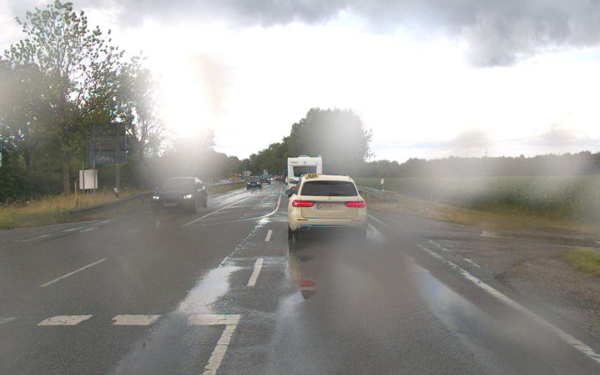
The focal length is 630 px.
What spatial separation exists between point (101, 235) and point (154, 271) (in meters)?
7.37

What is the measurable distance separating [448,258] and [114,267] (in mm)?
5774

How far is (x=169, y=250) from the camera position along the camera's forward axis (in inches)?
495

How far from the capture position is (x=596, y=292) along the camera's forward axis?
28.2 feet

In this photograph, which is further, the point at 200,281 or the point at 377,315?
the point at 200,281

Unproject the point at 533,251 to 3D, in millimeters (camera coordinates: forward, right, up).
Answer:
(13440, 5017, -1310)

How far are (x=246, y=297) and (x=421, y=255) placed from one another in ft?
16.1

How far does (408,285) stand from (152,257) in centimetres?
503

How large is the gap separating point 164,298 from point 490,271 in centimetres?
509

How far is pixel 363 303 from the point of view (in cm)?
735

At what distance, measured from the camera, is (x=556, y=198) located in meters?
26.0

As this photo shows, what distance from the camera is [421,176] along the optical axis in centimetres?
6004

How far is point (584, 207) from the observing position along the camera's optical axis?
25070mm

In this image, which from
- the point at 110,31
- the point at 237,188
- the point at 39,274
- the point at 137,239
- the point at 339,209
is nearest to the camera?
the point at 39,274

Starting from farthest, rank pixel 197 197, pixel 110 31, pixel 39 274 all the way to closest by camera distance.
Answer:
pixel 110 31 > pixel 197 197 > pixel 39 274

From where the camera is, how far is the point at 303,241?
1404 cm

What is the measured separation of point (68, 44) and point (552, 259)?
34.2 meters

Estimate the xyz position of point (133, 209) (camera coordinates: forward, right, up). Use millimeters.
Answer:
(28916, -7550, -929)

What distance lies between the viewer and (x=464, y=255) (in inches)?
458

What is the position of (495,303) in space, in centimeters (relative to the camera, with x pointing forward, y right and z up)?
(740, 230, -130)

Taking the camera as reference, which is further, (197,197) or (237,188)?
(237,188)

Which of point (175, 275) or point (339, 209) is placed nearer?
point (175, 275)

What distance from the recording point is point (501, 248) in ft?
44.6
